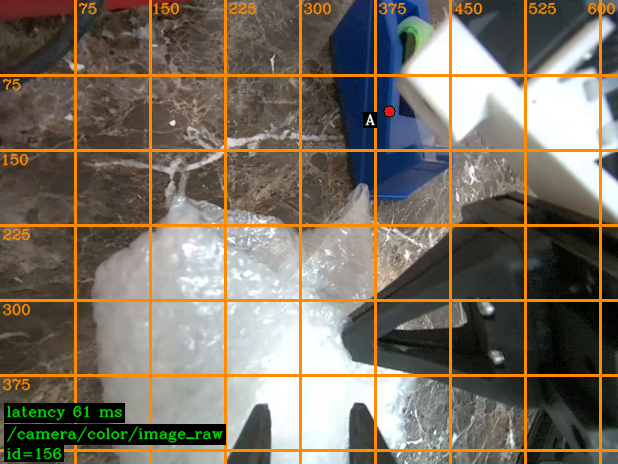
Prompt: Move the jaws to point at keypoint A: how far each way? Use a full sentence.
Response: The horizontal and vertical correction to target keypoint A is 2 in to the right and 3 in up.

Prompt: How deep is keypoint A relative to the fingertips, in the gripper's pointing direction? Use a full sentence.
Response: The approach-axis offset between the TCP and keypoint A is 7 in.

